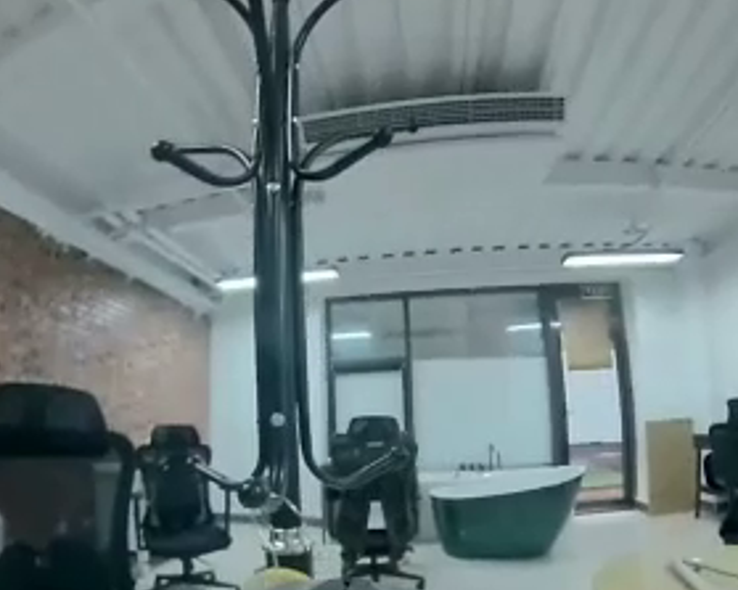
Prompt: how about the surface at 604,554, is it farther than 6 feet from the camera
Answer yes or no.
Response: yes

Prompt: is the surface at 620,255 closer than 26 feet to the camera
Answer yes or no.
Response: yes

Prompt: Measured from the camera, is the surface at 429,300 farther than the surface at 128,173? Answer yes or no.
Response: yes

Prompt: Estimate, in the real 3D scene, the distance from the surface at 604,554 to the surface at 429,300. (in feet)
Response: 15.1 feet

